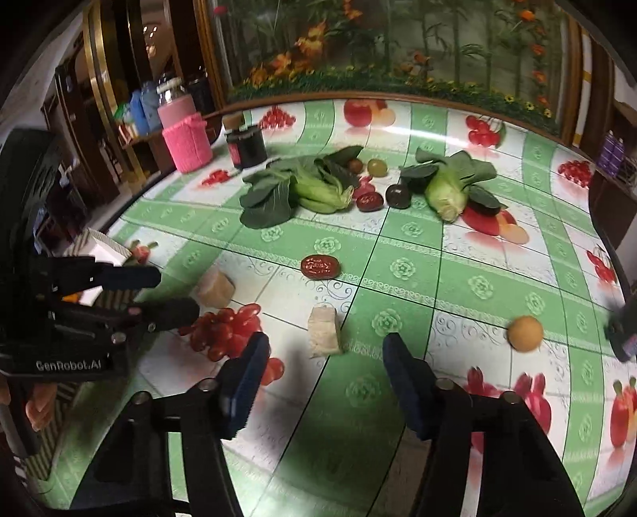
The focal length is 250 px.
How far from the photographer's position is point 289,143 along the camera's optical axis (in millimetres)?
398

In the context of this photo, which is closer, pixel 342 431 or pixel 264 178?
pixel 342 431

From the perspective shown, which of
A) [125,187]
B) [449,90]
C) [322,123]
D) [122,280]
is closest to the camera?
[122,280]

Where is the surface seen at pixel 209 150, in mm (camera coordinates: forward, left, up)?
(383, 219, 234)

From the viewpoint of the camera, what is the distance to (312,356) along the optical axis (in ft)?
0.487

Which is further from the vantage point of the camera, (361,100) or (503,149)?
(361,100)

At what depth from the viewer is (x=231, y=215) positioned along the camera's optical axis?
26.2 centimetres

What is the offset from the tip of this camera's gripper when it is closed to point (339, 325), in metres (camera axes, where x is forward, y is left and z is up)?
(0.033, -0.008, 0.002)

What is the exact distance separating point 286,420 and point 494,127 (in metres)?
0.445

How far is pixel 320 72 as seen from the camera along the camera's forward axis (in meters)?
0.872

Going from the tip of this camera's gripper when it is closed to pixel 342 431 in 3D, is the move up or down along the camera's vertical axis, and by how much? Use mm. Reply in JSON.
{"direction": "down", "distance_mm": 52}

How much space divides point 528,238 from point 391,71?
3.432ft

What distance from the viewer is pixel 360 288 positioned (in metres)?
0.181

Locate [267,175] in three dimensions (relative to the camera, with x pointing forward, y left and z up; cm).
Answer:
(26.1, 6.7, 11.4)

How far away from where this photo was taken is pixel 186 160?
1.181 ft

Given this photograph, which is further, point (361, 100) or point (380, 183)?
point (361, 100)

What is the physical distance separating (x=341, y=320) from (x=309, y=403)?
6.0 cm

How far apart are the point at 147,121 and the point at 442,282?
1776 millimetres

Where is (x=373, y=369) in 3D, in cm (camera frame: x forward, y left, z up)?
(14.1, -3.0, -5.9)

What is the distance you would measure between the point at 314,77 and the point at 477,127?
97.5 centimetres

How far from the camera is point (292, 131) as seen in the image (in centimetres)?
40.9

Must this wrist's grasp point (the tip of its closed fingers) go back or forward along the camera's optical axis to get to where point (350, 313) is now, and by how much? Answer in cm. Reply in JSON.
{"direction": "forward", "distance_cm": 3.8}

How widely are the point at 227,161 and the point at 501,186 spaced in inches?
17.82

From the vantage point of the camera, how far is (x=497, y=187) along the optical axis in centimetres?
26.7

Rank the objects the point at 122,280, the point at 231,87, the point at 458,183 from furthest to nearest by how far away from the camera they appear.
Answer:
the point at 231,87 > the point at 458,183 > the point at 122,280

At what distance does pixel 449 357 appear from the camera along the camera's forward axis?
0.139 m

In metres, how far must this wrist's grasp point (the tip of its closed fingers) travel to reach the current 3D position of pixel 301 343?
0.033
